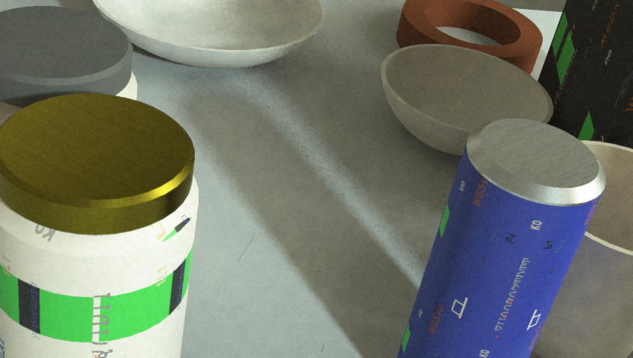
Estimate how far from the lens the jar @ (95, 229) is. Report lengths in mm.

290 mm

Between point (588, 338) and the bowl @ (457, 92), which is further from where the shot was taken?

the bowl @ (457, 92)

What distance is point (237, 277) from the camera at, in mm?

444 mm

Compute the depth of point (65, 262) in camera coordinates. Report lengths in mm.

294 mm

